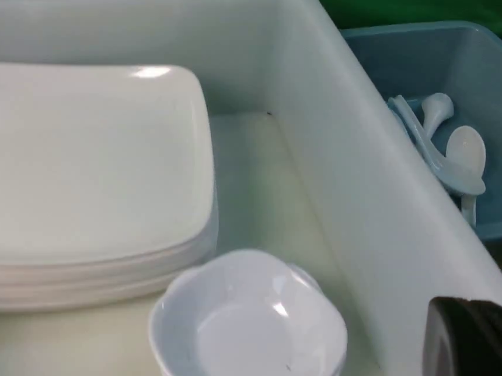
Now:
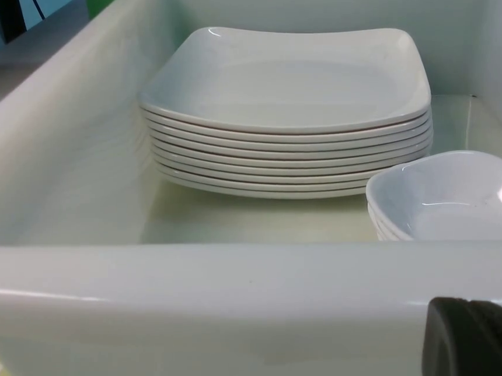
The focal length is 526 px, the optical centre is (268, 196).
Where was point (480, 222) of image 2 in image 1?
[257, 327]
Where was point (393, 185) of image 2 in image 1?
[176, 304]
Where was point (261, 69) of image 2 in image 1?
[33, 125]
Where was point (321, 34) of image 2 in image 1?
[102, 66]
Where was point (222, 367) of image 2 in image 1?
out of view
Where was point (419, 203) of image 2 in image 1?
[202, 313]
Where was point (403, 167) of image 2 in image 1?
[186, 279]
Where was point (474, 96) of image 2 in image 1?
[269, 113]
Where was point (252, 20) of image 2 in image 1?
[16, 49]
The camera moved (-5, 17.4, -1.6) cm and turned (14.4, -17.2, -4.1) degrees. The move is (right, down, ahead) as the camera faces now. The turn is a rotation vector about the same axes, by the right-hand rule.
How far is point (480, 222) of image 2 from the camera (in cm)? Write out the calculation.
In image 1: (257, 327)
Lens distortion: small
With the camera's turn undone = (257, 327) rotated by (-14.4, 17.2, 4.1) degrees = (411, 495)
Disparity in y = 495 - 222 = 273 px
Pixels from centre = 495 - 196 = 299 px
Depth = (focal length · move down - pixels from centre · move ahead) / disparity = (526 · 17.4 - 299 · (-1.6)) / 273 = (9152.4 - (-478.4)) / 273 = 9630.8 / 273 = 35.3 cm
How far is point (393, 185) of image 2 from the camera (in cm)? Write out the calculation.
In image 1: (176, 304)
Lens distortion: small
With the camera's turn undone = (176, 304) rotated by (-14.4, 17.2, 4.1) degrees = (322, 450)
Disparity in y = 450 - 185 = 265 px
Pixels from centre = 450 - 196 = 254 px
Depth = (focal length · move down - pixels from centre · move ahead) / disparity = (526 · 17.4 - 254 · (-1.6)) / 265 = (9152.4 - (-406.4)) / 265 = 9558.8 / 265 = 36.1 cm
